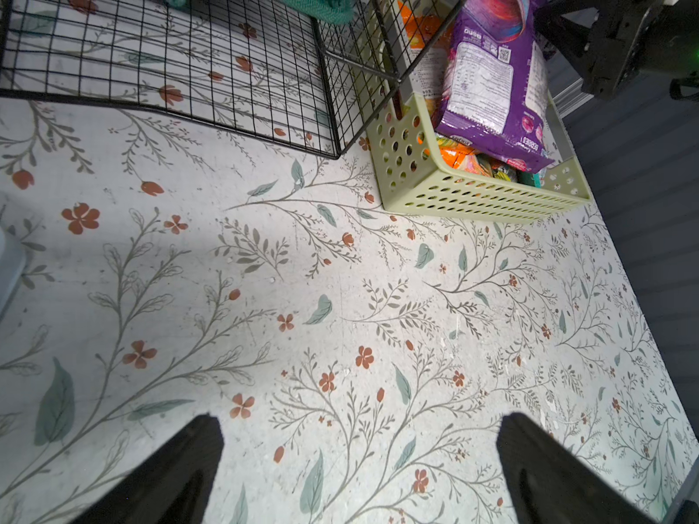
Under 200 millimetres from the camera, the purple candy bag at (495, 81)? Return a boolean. False
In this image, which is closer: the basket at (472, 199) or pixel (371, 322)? Pixel (371, 322)
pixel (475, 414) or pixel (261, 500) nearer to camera Pixel (261, 500)
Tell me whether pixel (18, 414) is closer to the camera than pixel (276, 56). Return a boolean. True
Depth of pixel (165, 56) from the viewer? 222 millimetres
